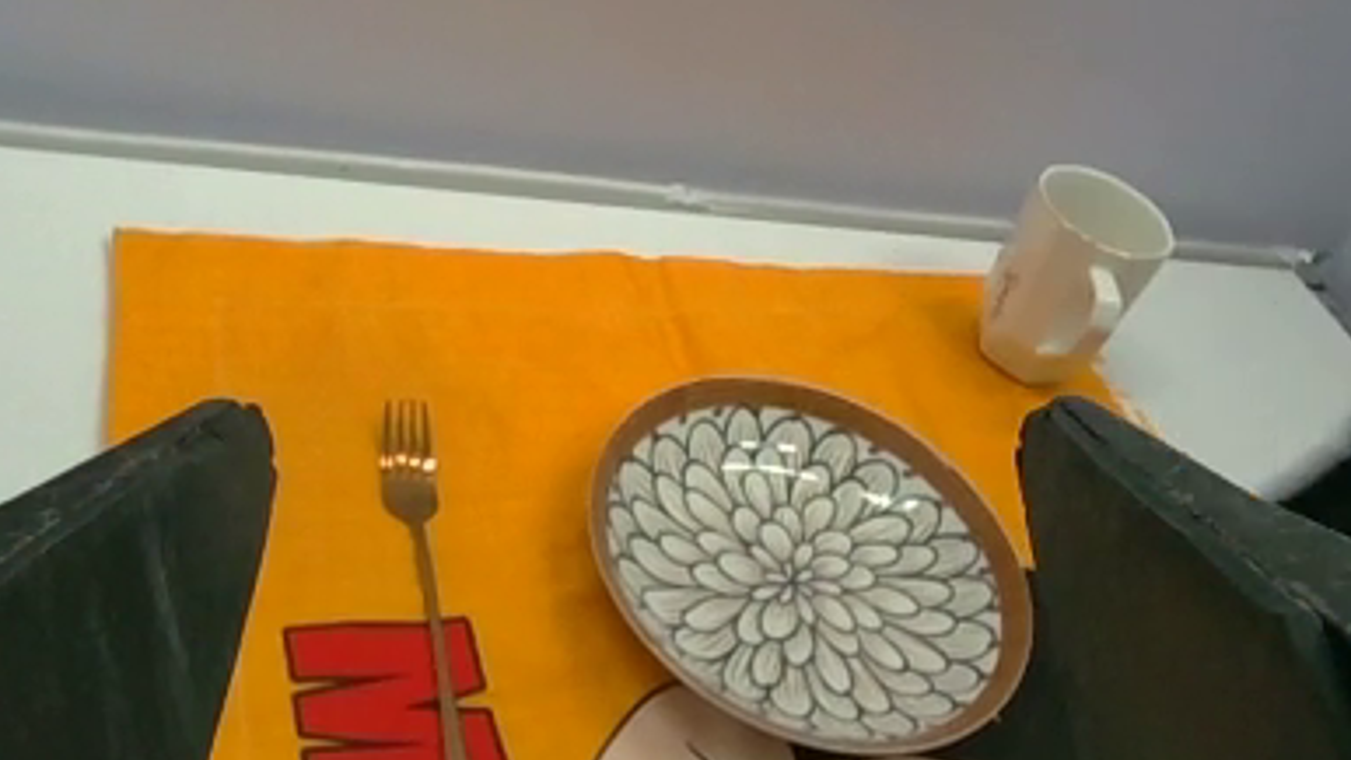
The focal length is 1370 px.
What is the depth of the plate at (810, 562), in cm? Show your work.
Physical size ~ 20.4 cm
Opposite edges: (598, 460), (1021, 672)
Size in the image = sqrt((1021 - 598)**2 + (672 - 460)**2) = 473 px
Depth = focal length * physical size / size in the image = 1370 * 20.4 / 473 = 59.1 cm
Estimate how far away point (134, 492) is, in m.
0.12
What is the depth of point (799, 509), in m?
0.65
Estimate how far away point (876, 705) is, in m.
0.57
